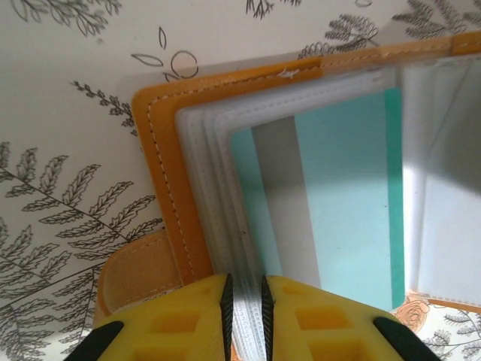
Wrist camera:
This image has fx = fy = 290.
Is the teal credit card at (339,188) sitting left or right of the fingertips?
Going by the photo, right.

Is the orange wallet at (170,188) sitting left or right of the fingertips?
Going by the photo, left.

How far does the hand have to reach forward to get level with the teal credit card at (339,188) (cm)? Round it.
It's 1 cm.

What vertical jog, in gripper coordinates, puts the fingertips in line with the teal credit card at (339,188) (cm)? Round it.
Shift 3 cm up.

